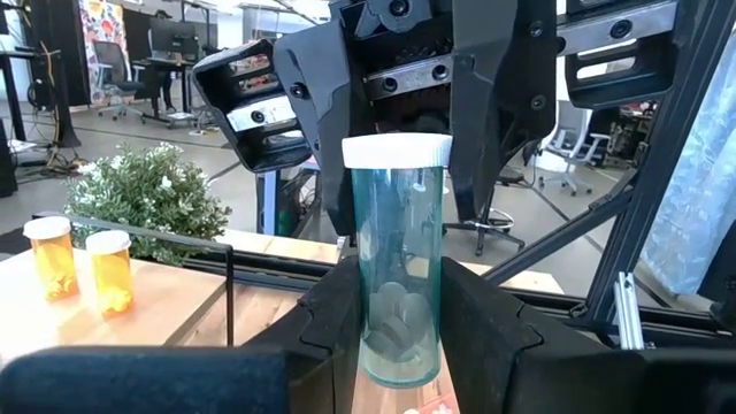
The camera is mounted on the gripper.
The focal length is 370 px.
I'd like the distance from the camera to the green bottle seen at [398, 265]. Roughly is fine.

0.1 m

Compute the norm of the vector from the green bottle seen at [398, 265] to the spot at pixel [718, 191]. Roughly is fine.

2.9 m

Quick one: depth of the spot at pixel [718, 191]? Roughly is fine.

2.1 m

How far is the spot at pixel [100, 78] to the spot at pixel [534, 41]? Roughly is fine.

5.9 m

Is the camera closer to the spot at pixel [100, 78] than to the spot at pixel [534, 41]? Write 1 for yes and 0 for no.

0

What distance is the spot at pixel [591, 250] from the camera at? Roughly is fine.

2.9 m

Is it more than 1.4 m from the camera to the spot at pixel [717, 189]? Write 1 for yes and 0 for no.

1

